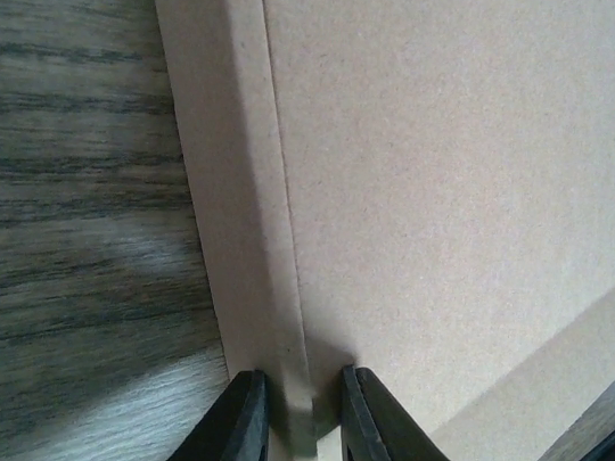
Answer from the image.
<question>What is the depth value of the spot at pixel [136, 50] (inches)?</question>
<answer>roughly 3.2 inches</answer>
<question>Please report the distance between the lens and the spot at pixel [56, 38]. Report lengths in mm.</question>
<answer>roughly 74 millimeters</answer>
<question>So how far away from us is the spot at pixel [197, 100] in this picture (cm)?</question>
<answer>roughly 7.7 centimeters</answer>
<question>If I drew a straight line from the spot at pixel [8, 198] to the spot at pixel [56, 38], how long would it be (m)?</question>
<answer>roughly 0.028 meters</answer>
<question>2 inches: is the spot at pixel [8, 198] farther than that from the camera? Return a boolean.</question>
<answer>true</answer>
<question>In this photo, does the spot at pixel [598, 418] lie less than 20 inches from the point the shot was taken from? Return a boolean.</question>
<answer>true</answer>
